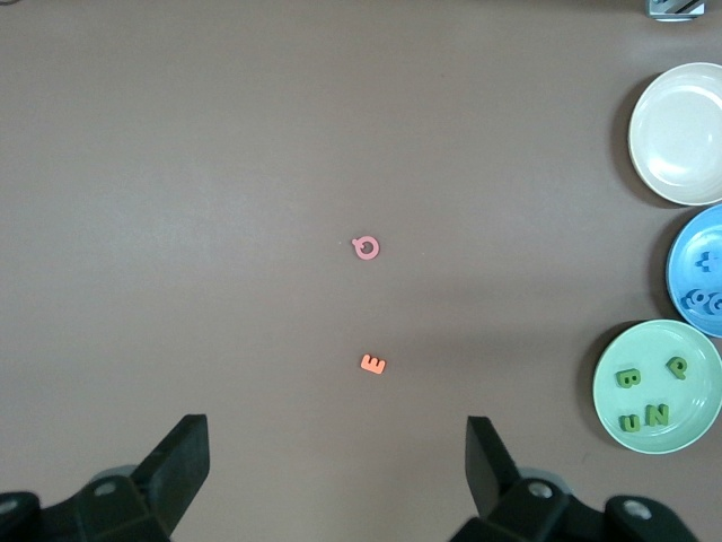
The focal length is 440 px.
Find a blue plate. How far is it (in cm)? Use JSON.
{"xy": [695, 254], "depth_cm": 64.1}
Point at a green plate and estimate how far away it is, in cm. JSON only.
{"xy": [658, 377], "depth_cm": 65.1}
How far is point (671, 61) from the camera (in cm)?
63.5
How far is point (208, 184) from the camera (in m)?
0.61
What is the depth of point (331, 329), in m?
0.63
